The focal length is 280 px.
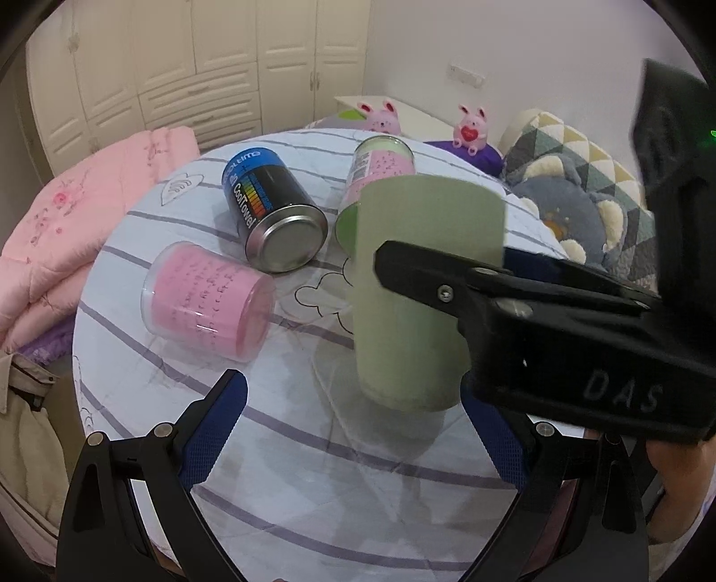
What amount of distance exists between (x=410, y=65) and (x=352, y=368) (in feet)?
5.94

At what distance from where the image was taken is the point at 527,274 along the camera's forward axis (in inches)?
5.13

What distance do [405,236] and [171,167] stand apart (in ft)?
3.33

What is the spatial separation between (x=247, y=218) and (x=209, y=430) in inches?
5.85

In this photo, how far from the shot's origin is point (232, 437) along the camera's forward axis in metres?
0.14

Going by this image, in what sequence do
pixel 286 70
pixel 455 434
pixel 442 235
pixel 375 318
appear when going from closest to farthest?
pixel 442 235, pixel 375 318, pixel 455 434, pixel 286 70

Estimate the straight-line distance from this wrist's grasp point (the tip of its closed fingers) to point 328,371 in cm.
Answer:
4.2

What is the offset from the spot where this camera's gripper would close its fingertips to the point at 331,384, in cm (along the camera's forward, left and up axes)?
(3.2, 1.2, -2.0)

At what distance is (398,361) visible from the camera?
0.381 feet

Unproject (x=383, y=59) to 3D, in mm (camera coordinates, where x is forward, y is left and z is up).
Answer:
(1361, -213, 1608)

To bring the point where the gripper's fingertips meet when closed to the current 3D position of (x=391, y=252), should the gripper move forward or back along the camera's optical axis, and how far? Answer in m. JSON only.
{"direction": "back", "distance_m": 0.033}

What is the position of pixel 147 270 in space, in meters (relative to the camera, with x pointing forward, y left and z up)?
(0.203, 0.188, 0.023)

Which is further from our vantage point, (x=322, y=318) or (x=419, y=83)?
(x=419, y=83)

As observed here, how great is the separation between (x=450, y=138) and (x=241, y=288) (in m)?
1.29

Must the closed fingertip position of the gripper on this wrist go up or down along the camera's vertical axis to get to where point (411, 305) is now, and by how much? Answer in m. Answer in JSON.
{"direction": "up", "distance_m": 0.031}

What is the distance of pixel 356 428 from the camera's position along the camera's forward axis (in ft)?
0.48

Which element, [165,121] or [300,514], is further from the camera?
[165,121]

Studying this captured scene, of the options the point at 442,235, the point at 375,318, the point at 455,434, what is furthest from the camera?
the point at 455,434

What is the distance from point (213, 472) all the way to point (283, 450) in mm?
46

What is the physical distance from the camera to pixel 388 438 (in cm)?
14.4

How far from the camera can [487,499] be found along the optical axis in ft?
0.39

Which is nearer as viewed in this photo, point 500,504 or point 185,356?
point 500,504

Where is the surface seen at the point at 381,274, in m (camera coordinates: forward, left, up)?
(0.101, -0.011, 0.008)

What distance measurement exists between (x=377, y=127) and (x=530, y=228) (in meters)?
0.47

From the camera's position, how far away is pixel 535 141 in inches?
26.70

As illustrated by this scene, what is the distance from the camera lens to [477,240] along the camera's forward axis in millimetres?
96

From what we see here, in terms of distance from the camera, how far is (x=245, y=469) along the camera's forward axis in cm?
12.4
